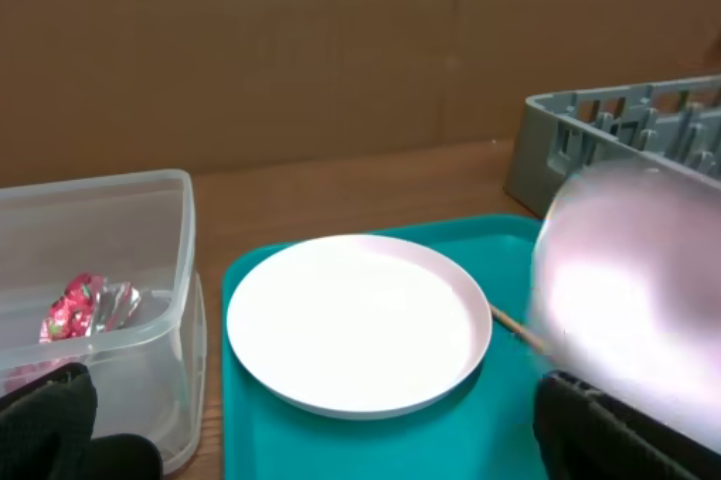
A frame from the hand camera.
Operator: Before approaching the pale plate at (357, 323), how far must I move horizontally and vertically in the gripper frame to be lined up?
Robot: 30 millimeters right, 141 millimeters down.
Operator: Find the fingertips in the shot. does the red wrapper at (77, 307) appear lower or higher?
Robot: Higher.
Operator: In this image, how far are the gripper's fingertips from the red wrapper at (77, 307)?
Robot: About 292 millimeters.
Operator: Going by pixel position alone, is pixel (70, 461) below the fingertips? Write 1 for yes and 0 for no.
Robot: 1.
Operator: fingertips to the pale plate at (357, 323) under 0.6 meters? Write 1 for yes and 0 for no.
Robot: 1
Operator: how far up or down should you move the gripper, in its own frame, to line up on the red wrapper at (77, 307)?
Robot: 126 millimeters down.
